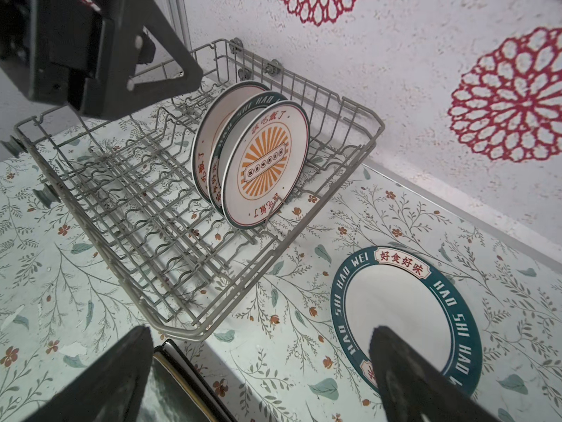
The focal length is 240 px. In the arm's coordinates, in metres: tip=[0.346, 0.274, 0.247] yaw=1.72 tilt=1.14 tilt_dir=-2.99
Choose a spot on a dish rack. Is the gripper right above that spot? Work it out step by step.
Dish rack: at (186, 264)
Spot straight below the gripper: (258, 383)
Offset right in the picture ≈ -0.107 m
Offset up in the picture ≈ 0.135 m
Picture right, in the arm's axes = (cos(yaw), sin(yaw)) = (cos(1.72), sin(1.72)) = (-0.149, 0.989)
Picture up, in the arm's axes = (-sin(yaw), cos(yaw)) = (-0.989, -0.149)
Move = offset right × picture right + offset up × picture up = -0.107 × (-0.149, 0.989) + 0.135 × (-0.989, -0.149) = (-0.118, -0.126) m
New position = tip + move = (0.346, 0.274) + (-0.118, -0.126) = (0.228, 0.148) m
Distance to move = √((-0.118)² + (-0.126)²) = 0.173 m
Lined up (within 0.02 m)? 0.173 ≥ 0.02, so no
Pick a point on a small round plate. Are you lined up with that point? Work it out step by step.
Small round plate: at (233, 97)
Spot straight below the gripper: (258, 383)
Offset right in the picture ≈ -0.032 m
Offset up in the picture ≈ 0.262 m
Picture right, in the arm's axes = (cos(yaw), sin(yaw)) = (cos(1.72), sin(1.72)) = (-0.149, 0.989)
Picture up, in the arm's axes = (-sin(yaw), cos(yaw)) = (-0.989, -0.149)
Move = offset right × picture right + offset up × picture up = -0.032 × (-0.149, 0.989) + 0.262 × (-0.989, -0.149) = (-0.254, -0.071) m
New position = tip + move = (0.346, 0.274) + (-0.254, -0.071) = (0.092, 0.203) m
Distance to move = √((-0.254)² + (-0.071)²) = 0.264 m
Lined up (within 0.02 m)? 0.264 ≥ 0.02, so no
